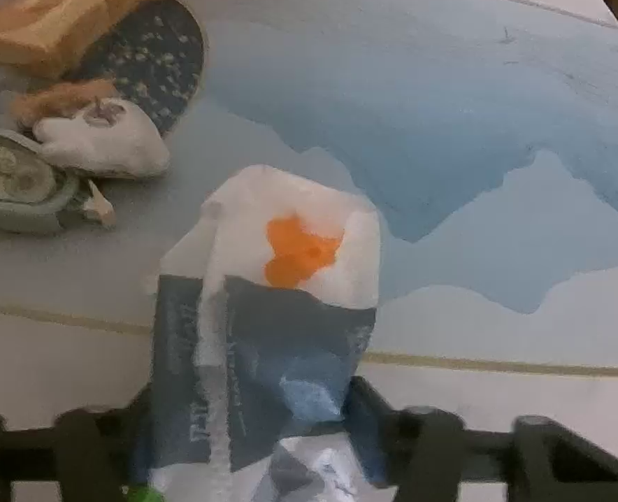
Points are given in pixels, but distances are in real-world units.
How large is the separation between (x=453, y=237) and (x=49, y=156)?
0.172 meters

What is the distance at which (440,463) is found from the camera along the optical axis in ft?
0.251

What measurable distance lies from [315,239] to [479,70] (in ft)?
0.727

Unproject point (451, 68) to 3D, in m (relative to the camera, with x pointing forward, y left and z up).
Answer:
(0.283, -0.084, 0.105)

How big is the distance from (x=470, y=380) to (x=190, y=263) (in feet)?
0.394

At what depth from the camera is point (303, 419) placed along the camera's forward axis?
108 mm

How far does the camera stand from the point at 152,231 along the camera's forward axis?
0.208 meters

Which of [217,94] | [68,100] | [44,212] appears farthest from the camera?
[217,94]

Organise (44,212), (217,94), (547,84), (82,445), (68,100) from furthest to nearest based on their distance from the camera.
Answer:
(547,84) → (217,94) → (68,100) → (44,212) → (82,445)

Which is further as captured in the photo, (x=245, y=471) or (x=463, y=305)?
(x=463, y=305)

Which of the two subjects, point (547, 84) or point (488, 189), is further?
point (547, 84)

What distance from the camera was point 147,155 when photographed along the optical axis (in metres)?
0.207

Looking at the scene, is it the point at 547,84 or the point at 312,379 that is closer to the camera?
the point at 312,379

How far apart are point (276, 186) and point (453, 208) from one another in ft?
0.407

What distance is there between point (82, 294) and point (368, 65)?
0.633 ft

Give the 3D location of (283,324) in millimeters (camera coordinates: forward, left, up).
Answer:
(108, 5, -15)

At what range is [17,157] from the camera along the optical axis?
210 millimetres

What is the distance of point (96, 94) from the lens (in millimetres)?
230

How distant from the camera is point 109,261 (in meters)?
0.199

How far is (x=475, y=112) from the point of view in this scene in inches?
10.36

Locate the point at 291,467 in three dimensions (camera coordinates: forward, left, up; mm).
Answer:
(107, 3, -47)

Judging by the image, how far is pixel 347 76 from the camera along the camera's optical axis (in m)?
0.270
